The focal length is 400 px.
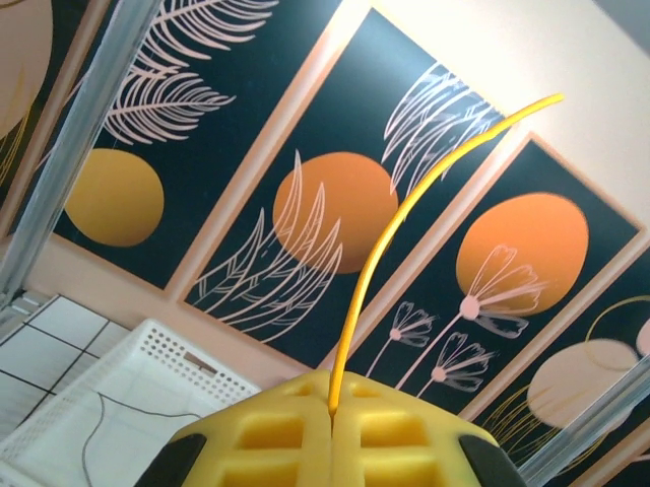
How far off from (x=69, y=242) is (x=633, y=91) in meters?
1.01

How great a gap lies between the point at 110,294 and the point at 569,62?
905 mm

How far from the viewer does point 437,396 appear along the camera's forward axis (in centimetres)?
89.5

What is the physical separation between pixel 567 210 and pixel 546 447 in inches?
23.83

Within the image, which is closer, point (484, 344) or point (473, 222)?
point (473, 222)

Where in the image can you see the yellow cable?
(399, 215)

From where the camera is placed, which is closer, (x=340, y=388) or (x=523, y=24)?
(x=340, y=388)

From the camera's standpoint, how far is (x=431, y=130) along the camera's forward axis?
2.230 feet

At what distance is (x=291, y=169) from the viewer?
2.271ft

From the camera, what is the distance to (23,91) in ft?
1.58

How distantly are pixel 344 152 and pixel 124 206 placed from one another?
1.298ft

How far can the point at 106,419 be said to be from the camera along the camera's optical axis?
0.60 m

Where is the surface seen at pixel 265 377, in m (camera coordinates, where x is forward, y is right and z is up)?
(0.849, -0.122, -0.280)

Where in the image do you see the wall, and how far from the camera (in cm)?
(569, 41), 63.9 cm

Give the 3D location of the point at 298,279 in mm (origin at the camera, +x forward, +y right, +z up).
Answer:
(770, -48, -64)

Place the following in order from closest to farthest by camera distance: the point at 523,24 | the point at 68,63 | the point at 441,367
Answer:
1. the point at 68,63
2. the point at 523,24
3. the point at 441,367

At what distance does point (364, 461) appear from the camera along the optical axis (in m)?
0.06

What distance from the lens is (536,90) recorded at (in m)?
0.67

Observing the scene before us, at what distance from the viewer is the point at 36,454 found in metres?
0.51
